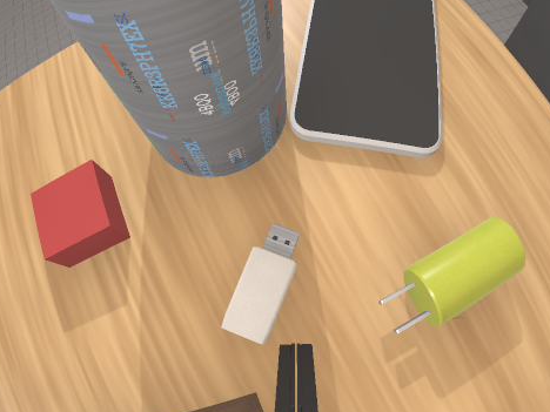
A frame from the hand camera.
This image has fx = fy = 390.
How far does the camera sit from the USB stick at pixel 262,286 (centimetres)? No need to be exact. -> About 15 centimetres.
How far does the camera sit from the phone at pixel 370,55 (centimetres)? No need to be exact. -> About 18 centimetres.
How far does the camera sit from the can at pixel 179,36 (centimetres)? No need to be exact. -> About 9 centimetres.
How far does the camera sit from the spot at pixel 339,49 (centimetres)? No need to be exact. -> About 18 centimetres.
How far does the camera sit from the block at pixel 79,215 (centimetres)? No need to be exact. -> About 15 centimetres.
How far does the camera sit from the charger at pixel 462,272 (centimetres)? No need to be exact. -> About 13 centimetres.
